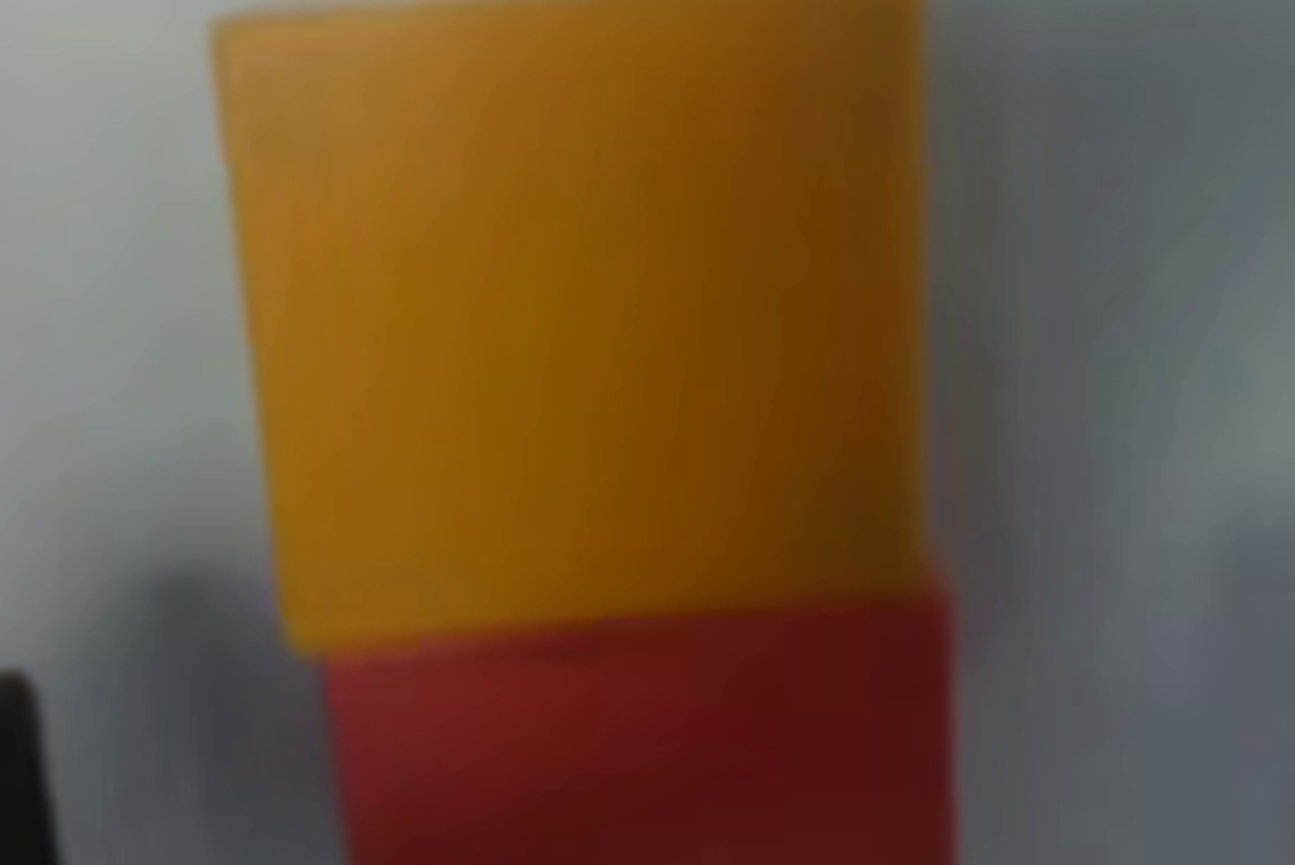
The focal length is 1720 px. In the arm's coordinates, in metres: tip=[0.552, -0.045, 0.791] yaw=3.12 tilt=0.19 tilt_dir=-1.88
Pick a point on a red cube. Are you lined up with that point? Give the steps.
Red cube: at (647, 784)
Spot straight below the gripper: (642, 733)
Error right in the picture ≈ 0.000 m
Error up in the picture ≈ -0.001 m
Picture right, in the arm's axes = (cos(yaw), sin(yaw)) = (cos(3.12), sin(3.12)) = (-1.000, 0.022)
Picture up, in the arm's axes = (-sin(yaw), cos(yaw)) = (-0.022, -1.000)
Move = error right × picture right + error up × picture up = 0.000 × (-1.000, 0.022) + (-0.001) × (-0.022, -1.000) = (0.000, 0.001) m
Goal = tip + move = (0.552, -0.045) + (0.000, 0.001) = (0.552, -0.044) m
Length of the move = √(0.000² + 0.001²) = 0.001 m
Lined up (within 0.02 m)? 0.001 < 0.02, so yes
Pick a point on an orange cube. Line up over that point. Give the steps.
Orange cube: at (587, 302)
Spot straight below the gripper: (642, 733)
Error right in the picture ≈ -0.005 m
Error up in the picture ≈ 0.032 m
Picture right, in the arm's axes = (cos(yaw), sin(yaw)) = (cos(3.12), sin(3.12)) = (-1.000, 0.022)
Picture up, in the arm's axes = (-sin(yaw), cos(yaw)) = (-0.022, -1.000)
Move = error right × picture right + error up × picture up = -0.005 × (-1.000, 0.022) + 0.032 × (-0.022, -1.000) = (0.004, -0.032) m
Goal = tip + move = (0.552, -0.045) + (0.004, -0.032) = (0.556, -0.077) m
Length of the move = √(0.004² + (-0.032)²) = 0.032 m
Lined up to begin with (within 0.02 m)? 0.032 ≥ 0.02, so no
